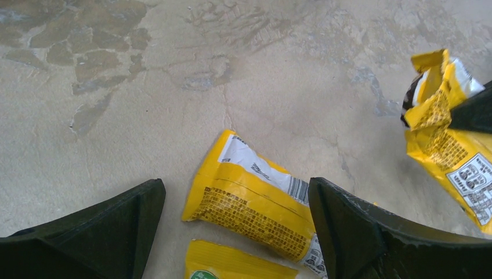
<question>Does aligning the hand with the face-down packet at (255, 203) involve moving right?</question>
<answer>Yep.</answer>
